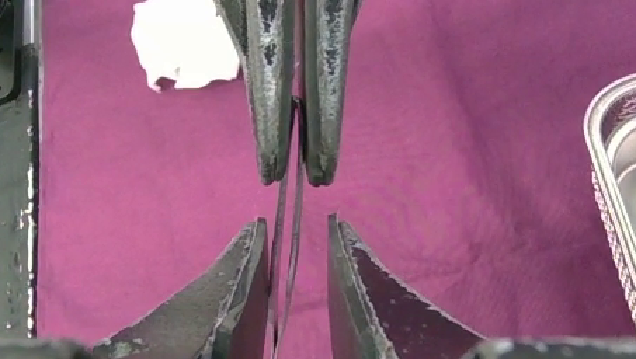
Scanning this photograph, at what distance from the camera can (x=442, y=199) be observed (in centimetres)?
34.4

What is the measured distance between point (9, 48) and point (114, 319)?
26.1 centimetres

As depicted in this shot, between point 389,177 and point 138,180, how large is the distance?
17.4cm

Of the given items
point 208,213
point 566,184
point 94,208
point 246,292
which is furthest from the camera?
point 94,208

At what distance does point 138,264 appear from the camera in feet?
1.279

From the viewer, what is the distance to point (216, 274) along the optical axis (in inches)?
4.23

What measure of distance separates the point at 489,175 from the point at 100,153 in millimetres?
270

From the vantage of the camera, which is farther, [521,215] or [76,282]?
[76,282]

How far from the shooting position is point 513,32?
1.208 ft

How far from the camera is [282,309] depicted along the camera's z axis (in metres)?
0.348

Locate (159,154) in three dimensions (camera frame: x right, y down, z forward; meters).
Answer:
(-0.110, -0.017, 0.417)

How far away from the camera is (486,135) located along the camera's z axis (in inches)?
13.78

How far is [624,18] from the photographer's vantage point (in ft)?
1.148

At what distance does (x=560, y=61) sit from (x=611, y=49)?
0.027m

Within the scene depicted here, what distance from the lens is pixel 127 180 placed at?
1.368 ft

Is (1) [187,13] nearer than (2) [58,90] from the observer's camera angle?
Yes

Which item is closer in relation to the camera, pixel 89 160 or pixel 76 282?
pixel 76 282

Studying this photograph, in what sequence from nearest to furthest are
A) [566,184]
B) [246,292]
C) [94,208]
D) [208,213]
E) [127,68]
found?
[246,292]
[566,184]
[208,213]
[94,208]
[127,68]

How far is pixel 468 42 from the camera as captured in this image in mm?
375

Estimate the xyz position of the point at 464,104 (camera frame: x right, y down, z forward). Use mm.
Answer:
(86, -45, 362)

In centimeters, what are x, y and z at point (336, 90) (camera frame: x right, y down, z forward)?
(0.3, -1.6, 10.8)

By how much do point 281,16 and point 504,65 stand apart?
287 mm

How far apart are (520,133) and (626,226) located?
107mm
